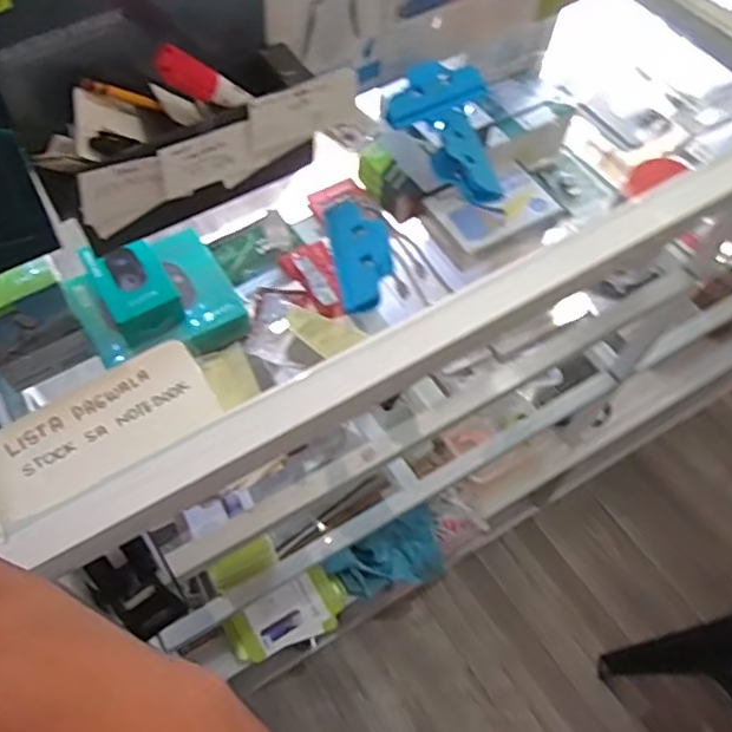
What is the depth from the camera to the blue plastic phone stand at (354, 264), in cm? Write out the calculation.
Edge pixels: (348, 199), (373, 309)
Physical span parallel to the image plane ~ 8.8 cm
Span in pixels = sqrt((373 - 348)**2 + (309 - 199)**2) = 113 px
Focal length ~ 680 px
Distance = focal length * physical span / span in pixels = 680 * 8.8 / 113 = 53.0 cm
